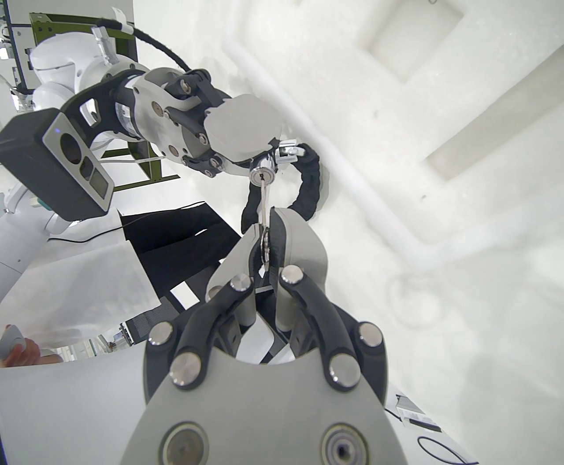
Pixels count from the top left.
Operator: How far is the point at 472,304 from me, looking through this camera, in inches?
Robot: Roughly 7.1 inches from the viewpoint.
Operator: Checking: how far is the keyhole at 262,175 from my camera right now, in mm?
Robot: 150 millimeters.
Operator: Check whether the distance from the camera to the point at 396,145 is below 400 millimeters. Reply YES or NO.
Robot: YES
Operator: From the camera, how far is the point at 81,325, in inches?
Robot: It's about 20.7 inches away.
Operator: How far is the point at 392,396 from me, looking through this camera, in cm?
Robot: It's about 107.0 centimeters away.
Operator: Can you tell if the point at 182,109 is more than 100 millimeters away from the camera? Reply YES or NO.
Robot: YES
